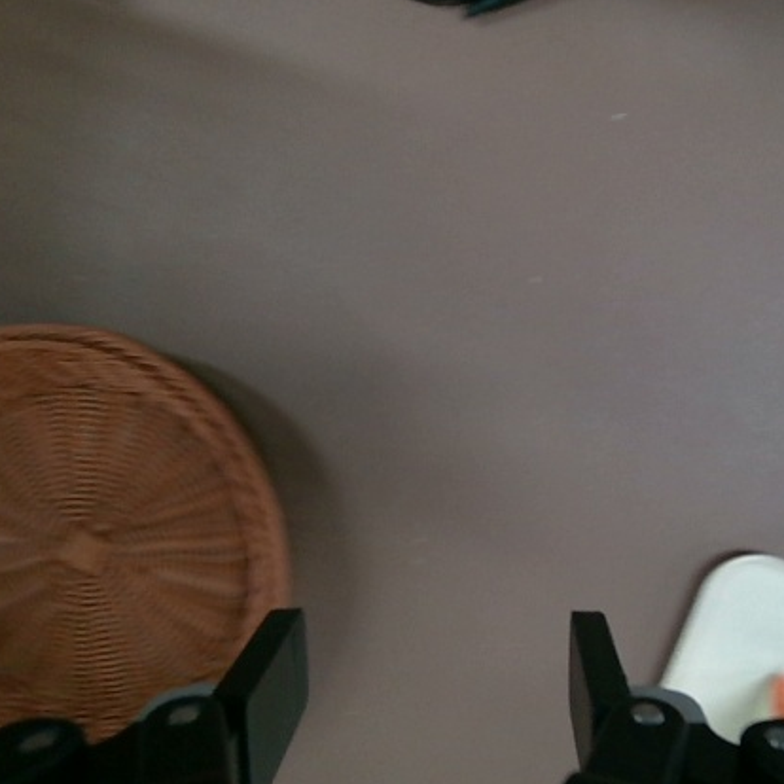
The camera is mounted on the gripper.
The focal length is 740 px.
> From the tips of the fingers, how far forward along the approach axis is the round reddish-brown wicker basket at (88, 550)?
Close to 30.5 centimeters.
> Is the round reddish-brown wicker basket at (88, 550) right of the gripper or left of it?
The round reddish-brown wicker basket at (88, 550)? left.
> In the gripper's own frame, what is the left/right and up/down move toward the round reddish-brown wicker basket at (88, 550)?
It's 25.3 centimeters to the left and 9.5 centimeters down.
